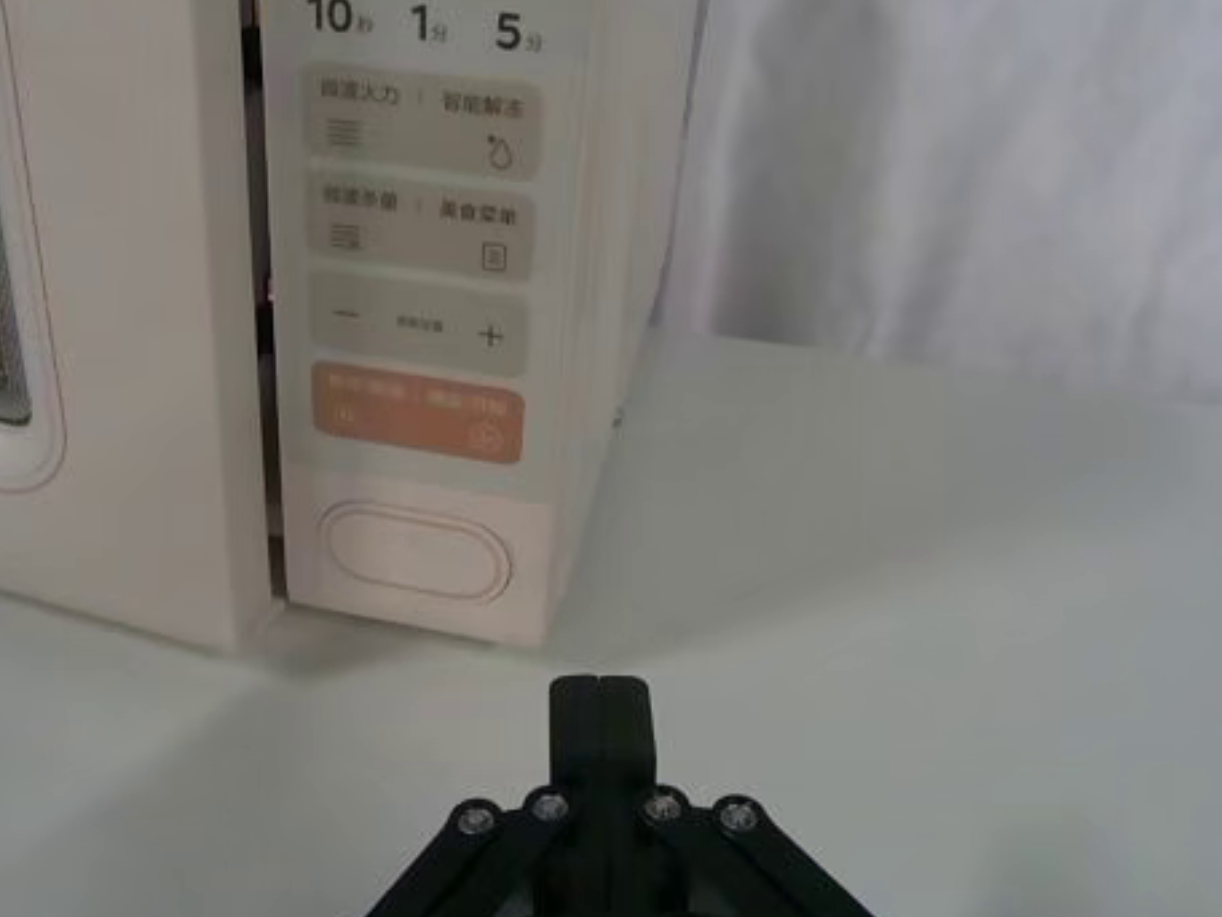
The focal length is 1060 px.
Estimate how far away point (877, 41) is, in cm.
55.0
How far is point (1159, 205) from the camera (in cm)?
55.6
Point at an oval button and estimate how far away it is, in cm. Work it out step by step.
Position in the image: (381, 545)
Opposite edges: (324, 535), (511, 569)
Size in pixels = √((511 - 324)² + (569 - 535)²) = 190 px
True size ≈ 5.6 cm
Distance from the camera = focal length · true size / size in pixels = 1060 · 5.6 / 190 = 31.2 cm
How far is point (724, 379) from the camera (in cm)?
51.1
